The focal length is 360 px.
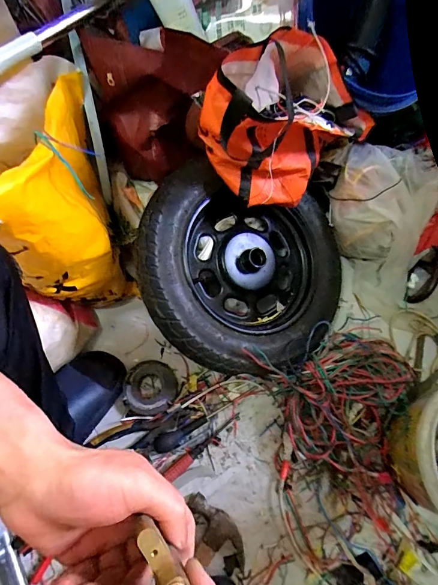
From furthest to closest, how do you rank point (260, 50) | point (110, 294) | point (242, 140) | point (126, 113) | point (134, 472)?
point (110, 294) → point (126, 113) → point (242, 140) → point (260, 50) → point (134, 472)

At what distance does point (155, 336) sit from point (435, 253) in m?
0.572

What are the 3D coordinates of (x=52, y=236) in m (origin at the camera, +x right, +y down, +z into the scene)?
(-0.221, -0.074, 0.472)

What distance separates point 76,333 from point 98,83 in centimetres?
41.8

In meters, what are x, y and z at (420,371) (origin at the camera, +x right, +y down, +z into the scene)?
(0.380, 0.149, 0.672)

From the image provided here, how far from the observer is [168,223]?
0.557 metres

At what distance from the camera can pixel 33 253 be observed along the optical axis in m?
0.474

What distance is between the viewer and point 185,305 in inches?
21.70

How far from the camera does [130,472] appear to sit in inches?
9.18

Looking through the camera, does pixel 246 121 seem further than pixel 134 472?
Yes

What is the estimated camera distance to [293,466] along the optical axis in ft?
2.044

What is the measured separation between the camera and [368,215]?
63.7 cm

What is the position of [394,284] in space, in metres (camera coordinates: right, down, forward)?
(0.345, -0.016, 0.700)

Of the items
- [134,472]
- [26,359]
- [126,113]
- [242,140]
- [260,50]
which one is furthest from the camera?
[126,113]

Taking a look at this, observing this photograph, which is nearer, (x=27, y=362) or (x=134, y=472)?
(x=134, y=472)

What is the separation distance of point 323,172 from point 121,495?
0.637 metres

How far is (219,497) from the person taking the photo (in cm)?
61.4

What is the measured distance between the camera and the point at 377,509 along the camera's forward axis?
0.609 meters

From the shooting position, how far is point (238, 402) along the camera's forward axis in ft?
2.188

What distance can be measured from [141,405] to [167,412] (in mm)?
48

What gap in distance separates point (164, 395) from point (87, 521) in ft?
1.446

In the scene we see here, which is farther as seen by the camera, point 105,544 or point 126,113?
point 126,113

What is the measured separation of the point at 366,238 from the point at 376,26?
387 millimetres
